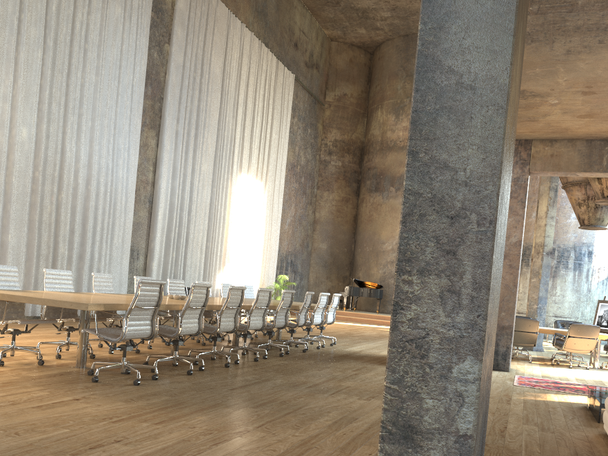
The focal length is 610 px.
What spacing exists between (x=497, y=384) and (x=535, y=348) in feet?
26.1

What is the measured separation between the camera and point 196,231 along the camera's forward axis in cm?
1662

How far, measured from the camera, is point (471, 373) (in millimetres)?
2743

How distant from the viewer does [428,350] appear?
9.26 feet

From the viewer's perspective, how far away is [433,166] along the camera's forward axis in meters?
2.93

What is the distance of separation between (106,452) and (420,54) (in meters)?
2.78

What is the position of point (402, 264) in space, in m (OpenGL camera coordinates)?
(0.47, -0.18, -2.92)

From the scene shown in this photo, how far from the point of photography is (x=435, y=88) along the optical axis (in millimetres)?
2975

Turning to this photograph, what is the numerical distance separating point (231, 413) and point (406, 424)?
2.34 meters

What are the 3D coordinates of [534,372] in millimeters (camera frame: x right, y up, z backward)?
(3953, -2468, -10171)

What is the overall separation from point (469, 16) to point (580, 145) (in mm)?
7862

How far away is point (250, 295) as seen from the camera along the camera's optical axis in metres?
12.4

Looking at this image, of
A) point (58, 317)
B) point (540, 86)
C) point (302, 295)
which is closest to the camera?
point (58, 317)

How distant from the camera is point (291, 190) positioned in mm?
23328

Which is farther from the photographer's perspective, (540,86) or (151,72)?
(151,72)

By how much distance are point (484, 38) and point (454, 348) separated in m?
1.45

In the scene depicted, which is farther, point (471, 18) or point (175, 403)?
point (175, 403)

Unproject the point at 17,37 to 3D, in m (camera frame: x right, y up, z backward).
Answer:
(-4.95, 3.26, -10.92)

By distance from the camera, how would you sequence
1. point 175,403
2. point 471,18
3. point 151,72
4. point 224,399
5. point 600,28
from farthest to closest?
point 151,72, point 600,28, point 224,399, point 175,403, point 471,18

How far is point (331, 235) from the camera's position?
85.6 ft

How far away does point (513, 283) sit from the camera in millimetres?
9980

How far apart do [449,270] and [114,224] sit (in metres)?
11.6
